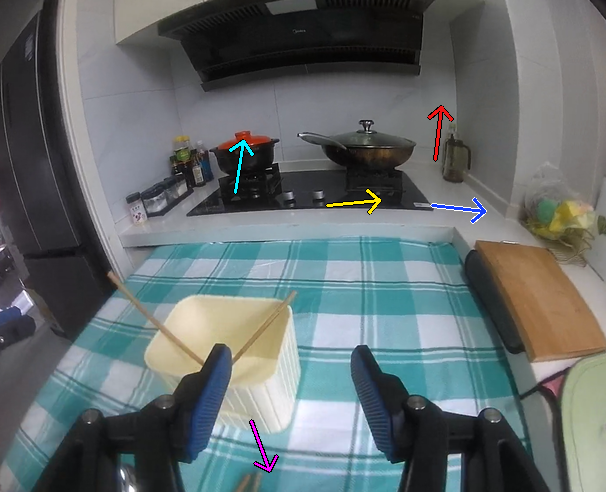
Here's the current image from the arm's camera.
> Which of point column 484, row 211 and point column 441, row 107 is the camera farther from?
Point column 441, row 107
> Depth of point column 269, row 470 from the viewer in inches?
9.1 inches
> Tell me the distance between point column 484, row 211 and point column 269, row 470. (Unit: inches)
32.8 inches
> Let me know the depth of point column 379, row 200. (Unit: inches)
30.0 inches
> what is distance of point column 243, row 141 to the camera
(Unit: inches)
33.5 inches
